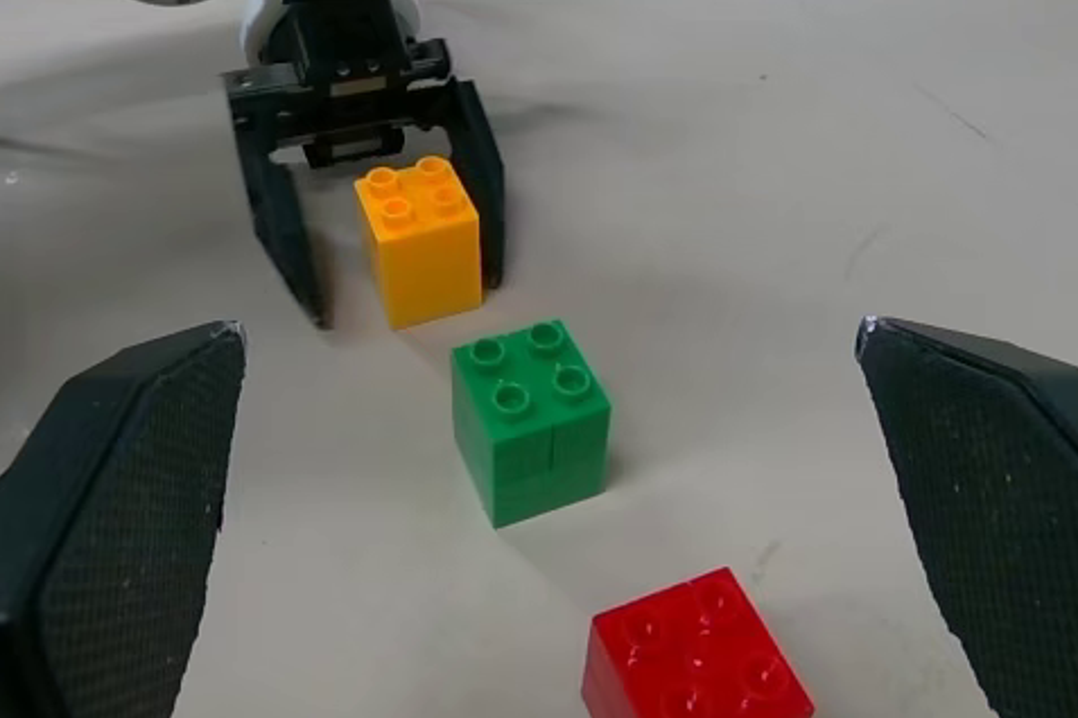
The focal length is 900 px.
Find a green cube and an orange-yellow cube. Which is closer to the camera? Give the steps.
Green cube: at (532, 409), depth: about 20.8 cm
Orange-yellow cube: at (421, 222), depth: about 25.8 cm
Comparison: 20.8 < 25.8
Closer: green cube
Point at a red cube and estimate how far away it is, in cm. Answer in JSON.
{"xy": [697, 703], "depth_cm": 16.0}
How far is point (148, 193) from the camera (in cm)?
32.1
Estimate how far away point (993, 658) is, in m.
0.078
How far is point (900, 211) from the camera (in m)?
0.310
